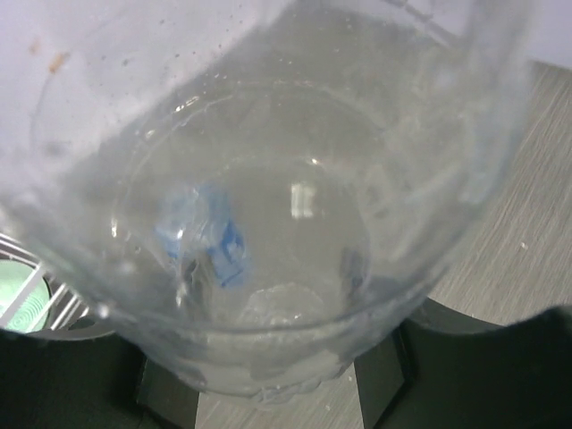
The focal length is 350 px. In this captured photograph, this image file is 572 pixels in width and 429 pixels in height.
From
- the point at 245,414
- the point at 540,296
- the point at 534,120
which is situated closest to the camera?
the point at 245,414

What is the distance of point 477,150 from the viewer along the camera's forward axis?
0.67 metres

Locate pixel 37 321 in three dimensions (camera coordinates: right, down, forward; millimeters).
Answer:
(-240, 101, 333)

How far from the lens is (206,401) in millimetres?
347

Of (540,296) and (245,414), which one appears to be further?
(540,296)

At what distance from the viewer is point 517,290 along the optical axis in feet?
1.22

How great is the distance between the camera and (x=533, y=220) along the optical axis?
16.43 inches

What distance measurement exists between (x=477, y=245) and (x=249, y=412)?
310mm

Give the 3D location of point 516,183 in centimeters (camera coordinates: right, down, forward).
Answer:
(29.6, -4.2, 44.9)

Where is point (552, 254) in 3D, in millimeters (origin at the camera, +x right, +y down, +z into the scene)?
(300, 43, 391)

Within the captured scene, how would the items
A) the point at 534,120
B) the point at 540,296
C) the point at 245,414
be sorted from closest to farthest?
the point at 245,414 < the point at 540,296 < the point at 534,120

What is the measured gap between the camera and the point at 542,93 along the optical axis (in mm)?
534

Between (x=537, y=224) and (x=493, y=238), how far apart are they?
0.06m

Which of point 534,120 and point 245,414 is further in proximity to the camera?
point 534,120

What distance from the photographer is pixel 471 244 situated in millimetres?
408

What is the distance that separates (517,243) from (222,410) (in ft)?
1.22

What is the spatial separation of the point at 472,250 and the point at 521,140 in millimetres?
201

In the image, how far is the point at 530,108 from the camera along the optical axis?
0.52 m

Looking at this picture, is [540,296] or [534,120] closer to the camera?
[540,296]

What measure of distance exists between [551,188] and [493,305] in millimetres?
188

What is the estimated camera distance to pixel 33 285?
312mm

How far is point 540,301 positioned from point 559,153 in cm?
22.7

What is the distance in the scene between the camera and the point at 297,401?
33.7cm
